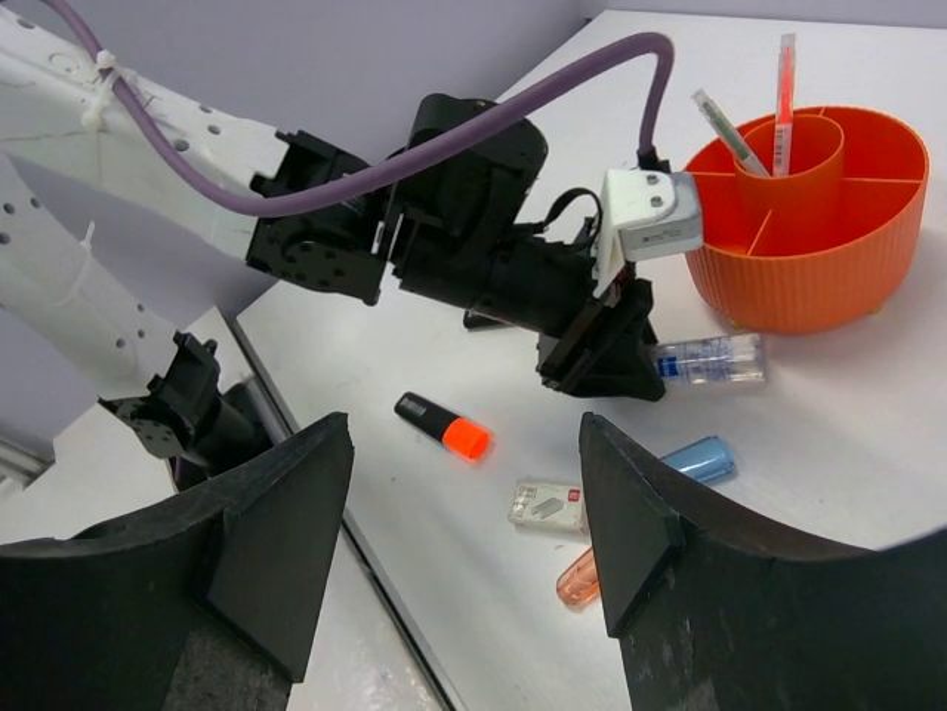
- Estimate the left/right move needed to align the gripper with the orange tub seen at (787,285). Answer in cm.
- 19.0 cm right.
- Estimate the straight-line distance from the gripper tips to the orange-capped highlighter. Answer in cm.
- 32.0 cm.
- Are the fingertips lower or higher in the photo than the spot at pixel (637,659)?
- Higher.
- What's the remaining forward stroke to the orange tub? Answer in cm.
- 18.0 cm.
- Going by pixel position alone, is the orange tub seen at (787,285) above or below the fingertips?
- Above.
